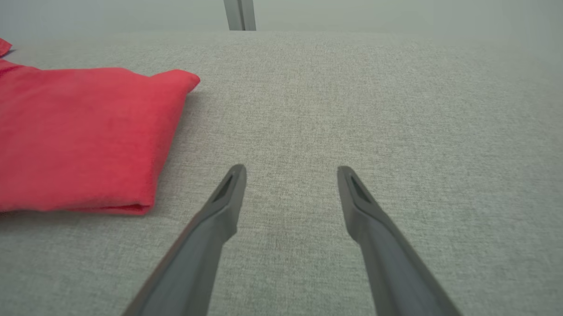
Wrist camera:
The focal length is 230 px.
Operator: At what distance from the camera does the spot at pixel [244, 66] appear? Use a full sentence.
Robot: The camera sees the spot at pixel [244, 66] at a depth of 9.8 in.
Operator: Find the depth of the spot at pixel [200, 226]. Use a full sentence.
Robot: Looking through the camera, the spot at pixel [200, 226] is about 2.8 in away.
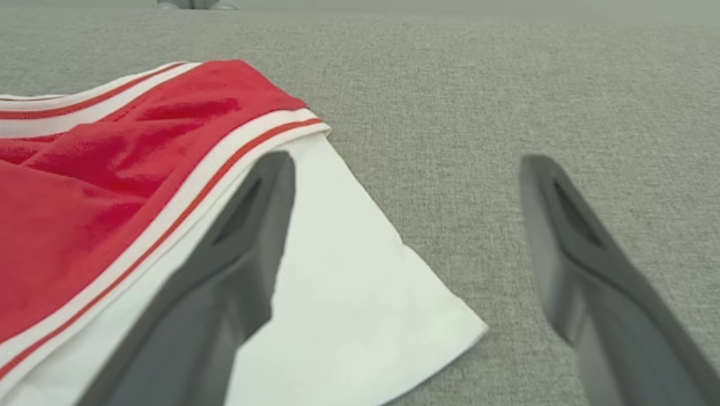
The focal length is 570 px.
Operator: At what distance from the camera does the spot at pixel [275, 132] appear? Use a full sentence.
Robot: The camera sees the spot at pixel [275, 132] at a depth of 9.2 in.
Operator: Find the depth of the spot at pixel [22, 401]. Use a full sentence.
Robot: Looking through the camera, the spot at pixel [22, 401] is about 6.7 in away.
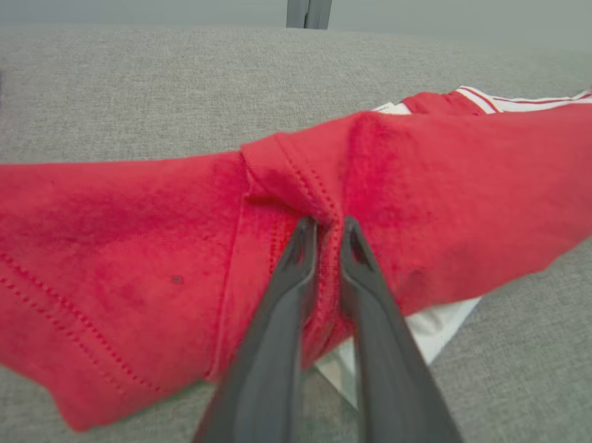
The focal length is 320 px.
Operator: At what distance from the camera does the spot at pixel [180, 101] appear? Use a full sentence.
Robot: The camera sees the spot at pixel [180, 101] at a depth of 6.9 in.
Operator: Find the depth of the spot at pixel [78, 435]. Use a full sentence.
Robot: Looking through the camera, the spot at pixel [78, 435] is about 3.6 in away.
